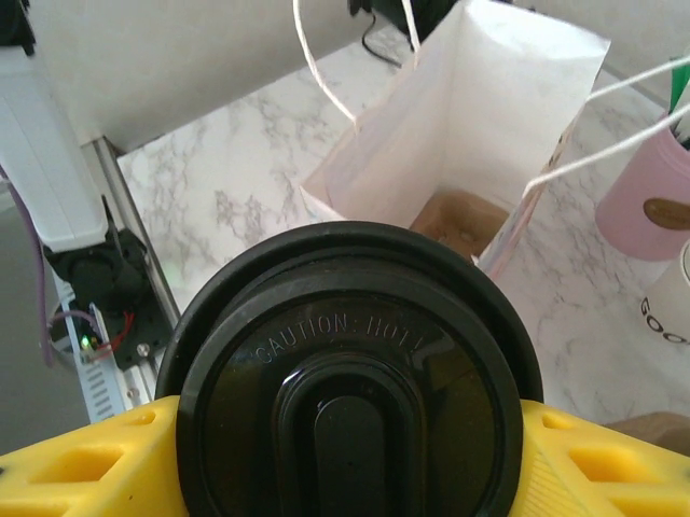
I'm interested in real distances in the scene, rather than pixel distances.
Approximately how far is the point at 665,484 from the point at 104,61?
753 mm

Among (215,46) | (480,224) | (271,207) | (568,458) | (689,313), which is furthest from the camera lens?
(215,46)

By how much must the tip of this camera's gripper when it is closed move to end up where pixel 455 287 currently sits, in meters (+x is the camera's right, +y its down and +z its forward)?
(0.024, -0.030, 0.000)

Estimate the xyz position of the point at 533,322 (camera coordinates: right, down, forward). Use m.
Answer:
(0.207, 0.067, 0.467)

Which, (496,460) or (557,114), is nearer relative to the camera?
(496,460)

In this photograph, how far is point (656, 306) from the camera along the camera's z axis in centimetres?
41.5

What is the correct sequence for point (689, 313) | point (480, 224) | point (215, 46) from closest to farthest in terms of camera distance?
point (689, 313), point (480, 224), point (215, 46)

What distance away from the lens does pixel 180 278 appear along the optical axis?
0.549 metres

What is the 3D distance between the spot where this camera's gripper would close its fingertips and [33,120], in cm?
34.8

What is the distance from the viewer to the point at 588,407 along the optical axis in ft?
1.377

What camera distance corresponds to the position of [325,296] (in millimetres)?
80

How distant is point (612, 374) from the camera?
1.415ft

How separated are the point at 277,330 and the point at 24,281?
0.664 m

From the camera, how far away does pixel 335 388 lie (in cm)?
7.9

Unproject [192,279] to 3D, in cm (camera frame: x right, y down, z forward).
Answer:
(-19.6, 2.3, 54.6)

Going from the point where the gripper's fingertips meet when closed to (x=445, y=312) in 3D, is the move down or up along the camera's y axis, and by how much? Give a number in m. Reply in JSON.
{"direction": "up", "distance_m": 0.026}

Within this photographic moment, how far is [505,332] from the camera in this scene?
93 millimetres

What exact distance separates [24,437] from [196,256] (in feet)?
0.918

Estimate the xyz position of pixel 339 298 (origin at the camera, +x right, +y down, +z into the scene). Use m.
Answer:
(-0.001, 0.007, 0.081)

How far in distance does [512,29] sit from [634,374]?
35.3 centimetres

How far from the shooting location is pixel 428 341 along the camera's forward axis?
0.081m

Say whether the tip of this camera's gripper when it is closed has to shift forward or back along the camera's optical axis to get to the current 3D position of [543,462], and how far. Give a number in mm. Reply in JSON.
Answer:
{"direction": "back", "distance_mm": 22}

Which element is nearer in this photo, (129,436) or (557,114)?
(129,436)

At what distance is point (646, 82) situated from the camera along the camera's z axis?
1.998 ft

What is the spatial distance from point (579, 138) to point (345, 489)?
63.3 centimetres

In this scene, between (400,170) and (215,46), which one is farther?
(215,46)

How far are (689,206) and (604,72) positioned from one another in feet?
1.122
